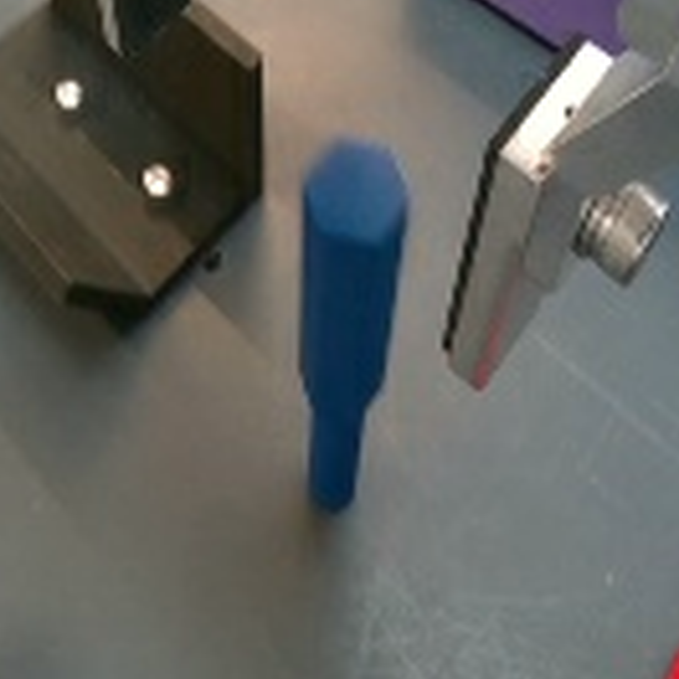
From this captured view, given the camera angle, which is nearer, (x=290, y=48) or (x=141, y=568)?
(x=141, y=568)

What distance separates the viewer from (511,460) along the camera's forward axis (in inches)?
10.02

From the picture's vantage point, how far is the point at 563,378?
26.8 cm

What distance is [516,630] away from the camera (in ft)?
0.761

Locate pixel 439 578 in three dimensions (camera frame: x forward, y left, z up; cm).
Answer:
(23.7, -2.8, -5.2)

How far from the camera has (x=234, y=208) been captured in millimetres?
283

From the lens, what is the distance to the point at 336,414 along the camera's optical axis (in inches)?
7.93

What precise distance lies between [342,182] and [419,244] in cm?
12.5

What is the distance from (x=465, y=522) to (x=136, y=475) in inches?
3.95

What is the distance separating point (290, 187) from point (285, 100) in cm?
3.5

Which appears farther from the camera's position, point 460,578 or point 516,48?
point 516,48

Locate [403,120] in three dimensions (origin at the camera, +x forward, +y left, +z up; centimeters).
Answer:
(31.4, -2.4, 6.4)

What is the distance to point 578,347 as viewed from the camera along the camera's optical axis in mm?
274

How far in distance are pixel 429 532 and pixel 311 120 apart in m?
0.132

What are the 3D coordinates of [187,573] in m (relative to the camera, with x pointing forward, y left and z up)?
(0.232, 0.044, -0.051)

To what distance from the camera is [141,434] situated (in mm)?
250

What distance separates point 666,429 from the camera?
0.263 m

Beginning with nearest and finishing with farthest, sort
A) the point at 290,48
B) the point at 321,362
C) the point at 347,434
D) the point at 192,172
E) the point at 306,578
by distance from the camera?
the point at 321,362
the point at 347,434
the point at 306,578
the point at 192,172
the point at 290,48

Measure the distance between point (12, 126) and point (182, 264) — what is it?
0.085m

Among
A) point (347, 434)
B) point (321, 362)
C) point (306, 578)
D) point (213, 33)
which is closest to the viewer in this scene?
point (321, 362)

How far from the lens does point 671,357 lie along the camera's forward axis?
27.4 cm

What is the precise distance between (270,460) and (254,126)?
8.6cm

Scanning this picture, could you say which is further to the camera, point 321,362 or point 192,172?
point 192,172
